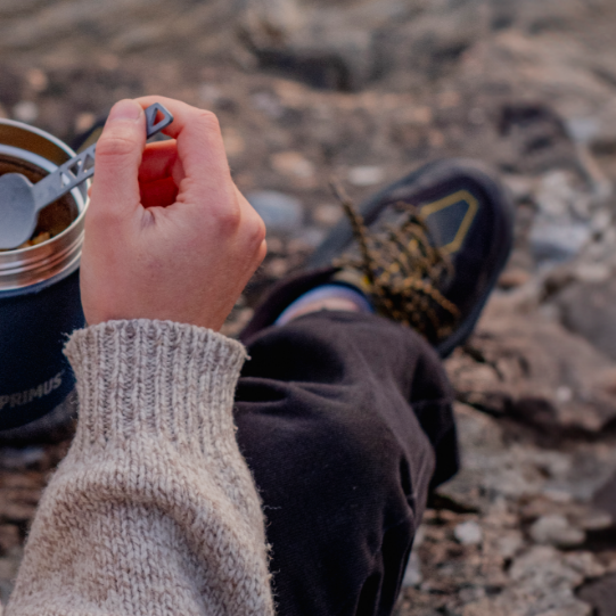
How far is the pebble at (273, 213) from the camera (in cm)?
118.8
